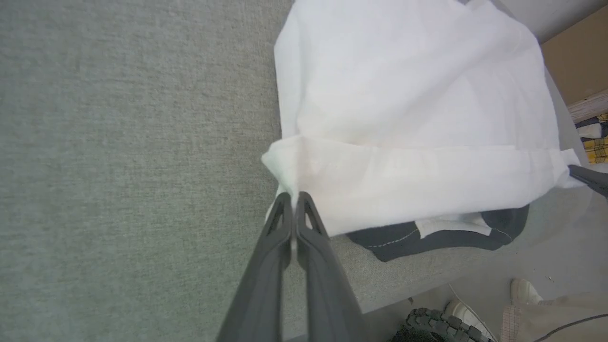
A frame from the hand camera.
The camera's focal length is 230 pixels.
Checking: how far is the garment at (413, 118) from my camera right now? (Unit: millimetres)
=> 146 millimetres.
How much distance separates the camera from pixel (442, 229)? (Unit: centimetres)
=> 16.4 centimetres.
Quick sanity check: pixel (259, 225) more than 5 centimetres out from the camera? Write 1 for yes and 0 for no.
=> 1
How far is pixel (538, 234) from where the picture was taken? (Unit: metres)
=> 0.255 metres.
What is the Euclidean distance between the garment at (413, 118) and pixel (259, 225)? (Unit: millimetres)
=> 113 millimetres.
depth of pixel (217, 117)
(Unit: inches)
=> 4.8 inches.
